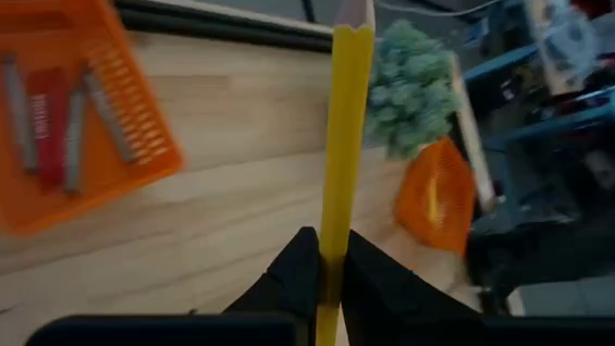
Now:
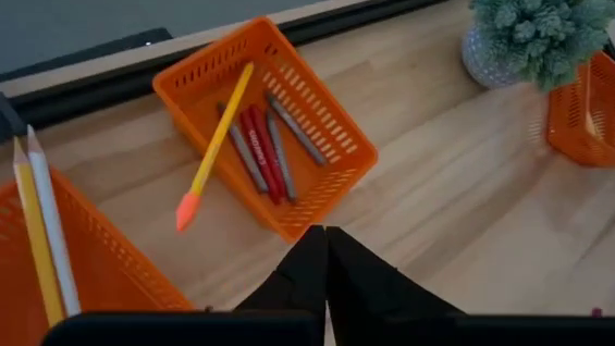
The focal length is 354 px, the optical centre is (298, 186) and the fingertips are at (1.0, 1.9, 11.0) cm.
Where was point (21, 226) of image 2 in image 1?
out of view
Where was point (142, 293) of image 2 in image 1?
out of view
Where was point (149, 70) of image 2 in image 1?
out of view
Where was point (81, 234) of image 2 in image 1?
out of view
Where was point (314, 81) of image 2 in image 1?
[135, 70]
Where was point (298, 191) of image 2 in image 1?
[84, 185]
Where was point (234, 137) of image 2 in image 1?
[10, 94]
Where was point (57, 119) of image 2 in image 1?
out of view
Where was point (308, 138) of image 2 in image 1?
[119, 129]
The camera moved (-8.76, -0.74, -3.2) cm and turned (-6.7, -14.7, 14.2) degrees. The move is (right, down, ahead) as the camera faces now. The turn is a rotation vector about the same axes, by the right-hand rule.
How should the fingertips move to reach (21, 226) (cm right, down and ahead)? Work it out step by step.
In image 1: out of view, so can't triangulate
Estimated depth ≈ 22.2 cm
Right of the camera ≈ -17.6 cm
Down from the camera ≈ 2.6 cm
From the fingertips = (right, down, depth) − fingertips = (-17.6, 2.6, 22.2) − (1.0, 1.9, 11.0) = (-18.6, 0.7, 11.2) cm
If I closed now, would that point be between the fingertips? no
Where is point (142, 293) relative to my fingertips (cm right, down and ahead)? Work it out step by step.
In image 1: out of view, so can't triangulate
Estimated depth ≈ 24.9 cm
Right of the camera = (x − centre x) × depth / focal length = (142 − 298) × 24.9 / 354 = -11.0 cm
Down from the camera = (y − centre y) × depth / focal length = (293 − 186) × 24.9 / 354 = 7.5 cm
From the fingertips = (right, down, depth) − fingertips = (-11.0, 7.5, 24.9) − (1.0, 1.9, 11.0) = (-12.0, 5.6, 13.9) cm
If I closed now, would that point be between the fingertips? no
